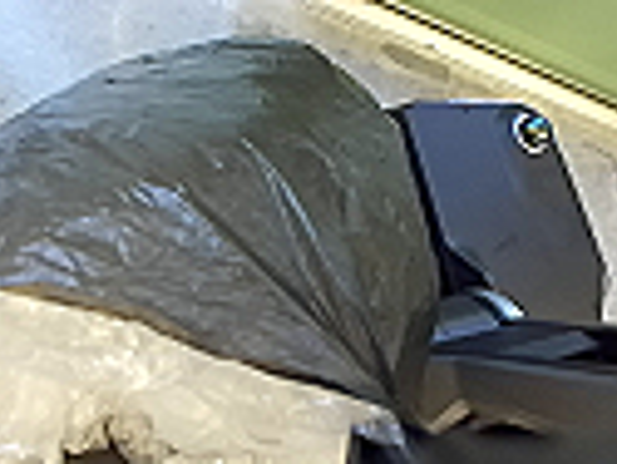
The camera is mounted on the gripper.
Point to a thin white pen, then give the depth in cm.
No thin white pen in view.
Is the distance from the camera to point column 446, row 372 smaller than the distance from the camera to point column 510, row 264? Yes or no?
Yes.
